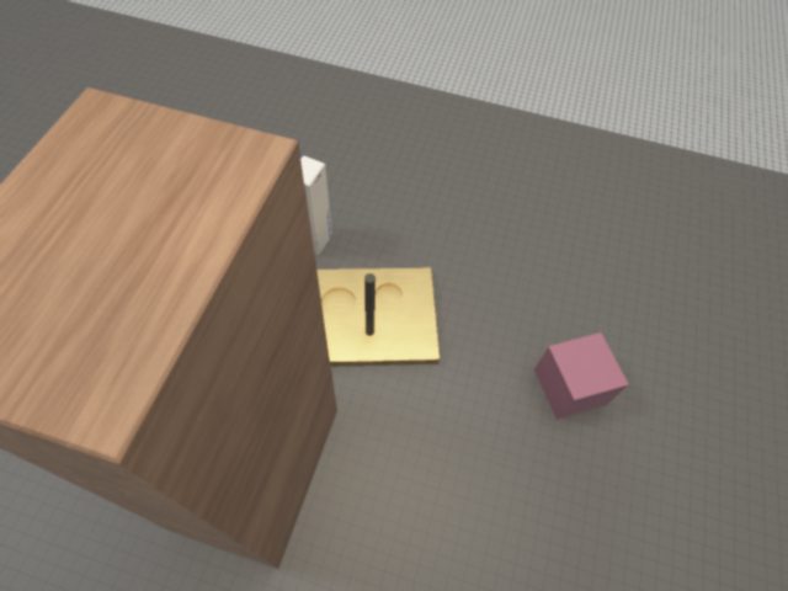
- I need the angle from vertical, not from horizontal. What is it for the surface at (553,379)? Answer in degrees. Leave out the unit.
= 0
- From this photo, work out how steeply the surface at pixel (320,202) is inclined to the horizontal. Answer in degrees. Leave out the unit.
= 90
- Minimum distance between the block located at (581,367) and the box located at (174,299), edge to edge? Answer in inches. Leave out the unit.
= 5
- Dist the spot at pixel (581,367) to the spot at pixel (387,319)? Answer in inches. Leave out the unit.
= 5
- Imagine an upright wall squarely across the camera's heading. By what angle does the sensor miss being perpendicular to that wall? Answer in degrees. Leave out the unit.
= 31
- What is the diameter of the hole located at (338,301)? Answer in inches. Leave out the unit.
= 1
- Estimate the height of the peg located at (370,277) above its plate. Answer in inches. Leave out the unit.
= 3
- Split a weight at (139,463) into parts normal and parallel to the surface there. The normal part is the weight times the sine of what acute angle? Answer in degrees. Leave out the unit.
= 0
